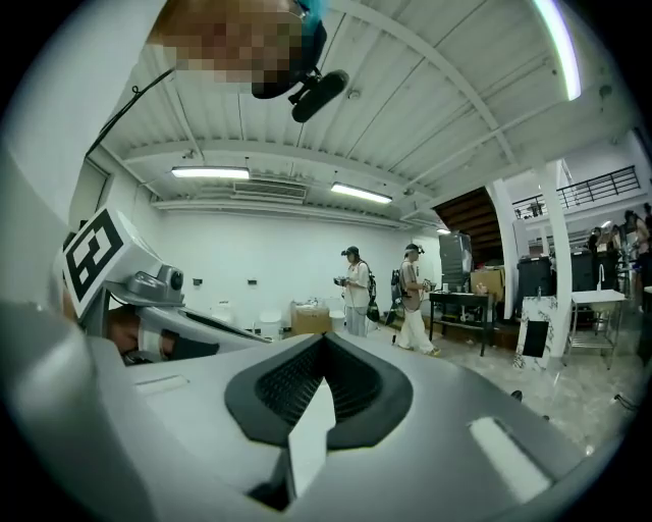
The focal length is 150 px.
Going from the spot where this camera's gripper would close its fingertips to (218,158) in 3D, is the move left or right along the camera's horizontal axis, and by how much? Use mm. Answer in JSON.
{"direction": "left", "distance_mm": 1550}

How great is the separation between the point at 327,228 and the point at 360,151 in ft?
6.444

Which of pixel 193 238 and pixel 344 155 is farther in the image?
pixel 193 238

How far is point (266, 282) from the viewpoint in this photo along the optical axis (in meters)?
3.080

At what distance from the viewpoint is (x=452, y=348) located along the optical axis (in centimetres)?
180.1

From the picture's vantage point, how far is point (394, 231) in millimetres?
4243

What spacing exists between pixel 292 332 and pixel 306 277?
1.173 meters

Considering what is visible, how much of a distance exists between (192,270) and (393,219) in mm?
4895

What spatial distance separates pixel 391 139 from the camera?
1.568m

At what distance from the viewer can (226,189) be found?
2.501 m

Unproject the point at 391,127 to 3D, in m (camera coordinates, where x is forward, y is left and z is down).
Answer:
(1.391, -0.800, -1.577)

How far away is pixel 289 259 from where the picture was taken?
327.8cm

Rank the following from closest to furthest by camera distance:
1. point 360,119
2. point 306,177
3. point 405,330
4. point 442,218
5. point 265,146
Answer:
point 360,119 < point 265,146 < point 405,330 < point 306,177 < point 442,218

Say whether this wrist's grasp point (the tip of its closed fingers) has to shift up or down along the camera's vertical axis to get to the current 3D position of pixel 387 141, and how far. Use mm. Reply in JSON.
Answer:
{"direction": "up", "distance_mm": 1613}

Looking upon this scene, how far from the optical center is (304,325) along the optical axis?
2.452 m

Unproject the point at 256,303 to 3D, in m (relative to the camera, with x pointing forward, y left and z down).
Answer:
(2.967, 1.378, 0.845)

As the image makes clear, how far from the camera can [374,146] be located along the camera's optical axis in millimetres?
1730

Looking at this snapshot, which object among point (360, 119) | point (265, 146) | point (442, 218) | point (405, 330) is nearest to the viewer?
point (360, 119)

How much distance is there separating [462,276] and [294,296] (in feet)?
11.024

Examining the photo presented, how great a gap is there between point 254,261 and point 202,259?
112.8 centimetres

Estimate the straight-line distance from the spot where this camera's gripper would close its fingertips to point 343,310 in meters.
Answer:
3.512

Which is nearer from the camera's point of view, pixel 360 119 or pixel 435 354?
pixel 360 119

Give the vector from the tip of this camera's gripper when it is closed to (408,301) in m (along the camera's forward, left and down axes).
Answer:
(1.798, -1.146, 0.476)

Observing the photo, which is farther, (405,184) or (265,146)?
(405,184)

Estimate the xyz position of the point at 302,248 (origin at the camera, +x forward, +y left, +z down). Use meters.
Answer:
(3.385, 0.477, -0.305)

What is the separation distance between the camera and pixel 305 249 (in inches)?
133.97

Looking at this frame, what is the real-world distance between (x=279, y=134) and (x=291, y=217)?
1935mm
